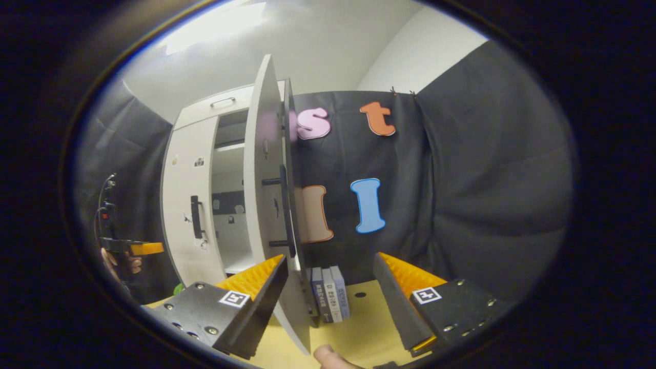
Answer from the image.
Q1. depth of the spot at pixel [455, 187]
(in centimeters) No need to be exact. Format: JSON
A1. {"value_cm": 67}

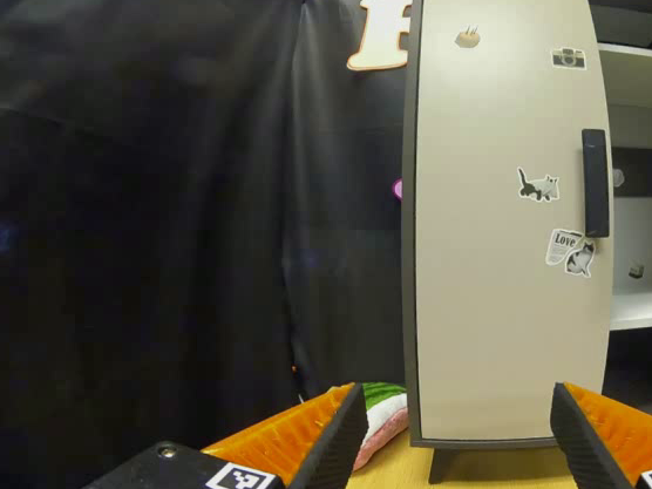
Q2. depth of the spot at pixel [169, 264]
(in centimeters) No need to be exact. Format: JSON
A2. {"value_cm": 66}

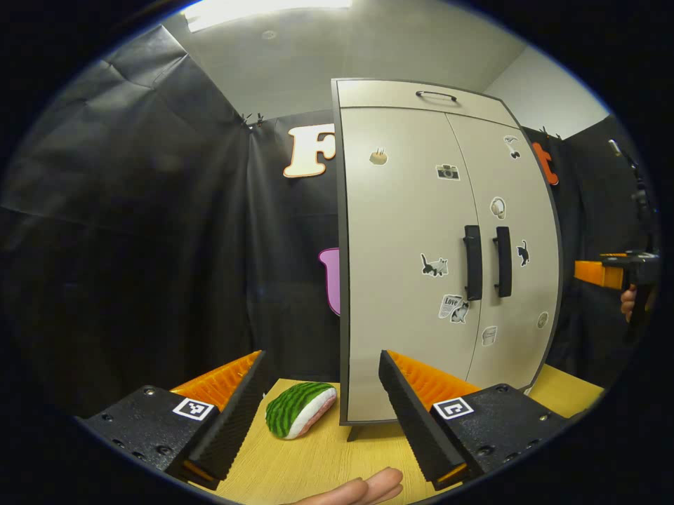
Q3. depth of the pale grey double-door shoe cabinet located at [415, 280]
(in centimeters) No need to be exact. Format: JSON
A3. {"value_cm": 37}

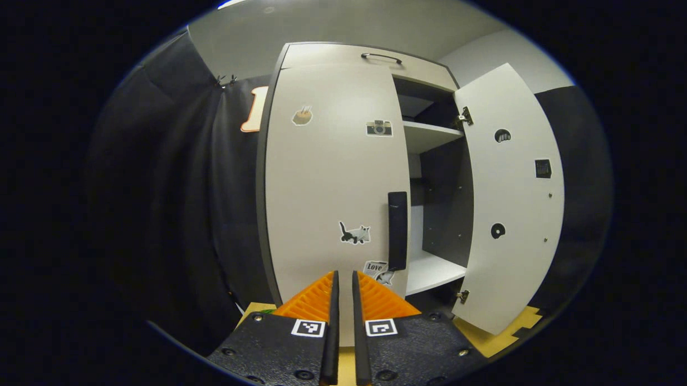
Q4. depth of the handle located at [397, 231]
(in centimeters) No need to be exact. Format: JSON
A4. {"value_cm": 29}

